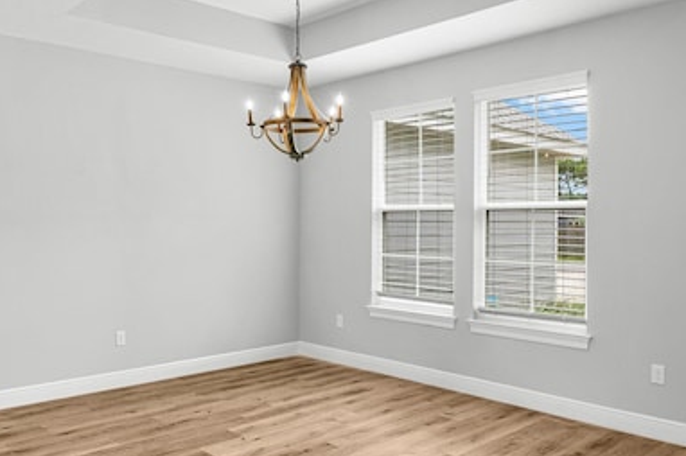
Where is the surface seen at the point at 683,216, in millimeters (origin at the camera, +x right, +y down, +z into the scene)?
(2094, -74, 4061)

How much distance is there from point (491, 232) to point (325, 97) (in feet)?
7.31

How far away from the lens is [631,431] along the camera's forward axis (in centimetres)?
423

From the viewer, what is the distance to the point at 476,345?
5084mm

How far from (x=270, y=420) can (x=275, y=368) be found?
62.1 inches

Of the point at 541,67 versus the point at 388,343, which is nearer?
the point at 541,67

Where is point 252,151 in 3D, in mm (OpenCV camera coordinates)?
(-906, -756, 6171)

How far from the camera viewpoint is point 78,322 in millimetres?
4935

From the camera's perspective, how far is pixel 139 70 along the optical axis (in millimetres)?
5304

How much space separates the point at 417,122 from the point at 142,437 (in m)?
3.41

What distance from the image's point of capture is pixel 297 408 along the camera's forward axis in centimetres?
470

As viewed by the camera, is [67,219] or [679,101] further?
[67,219]

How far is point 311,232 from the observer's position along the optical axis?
21.2 ft

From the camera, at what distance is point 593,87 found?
444cm

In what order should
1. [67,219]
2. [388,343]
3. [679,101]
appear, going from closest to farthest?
[679,101], [67,219], [388,343]

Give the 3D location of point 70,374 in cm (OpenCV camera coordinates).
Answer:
(-217, 117, 490)

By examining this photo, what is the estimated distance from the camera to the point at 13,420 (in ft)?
13.9

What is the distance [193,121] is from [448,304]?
281 cm

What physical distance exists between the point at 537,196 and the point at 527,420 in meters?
1.61

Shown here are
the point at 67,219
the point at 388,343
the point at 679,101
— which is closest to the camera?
the point at 679,101

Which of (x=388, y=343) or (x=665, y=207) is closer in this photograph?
(x=665, y=207)

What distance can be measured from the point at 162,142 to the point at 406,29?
7.69 feet

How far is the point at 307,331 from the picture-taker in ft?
21.5
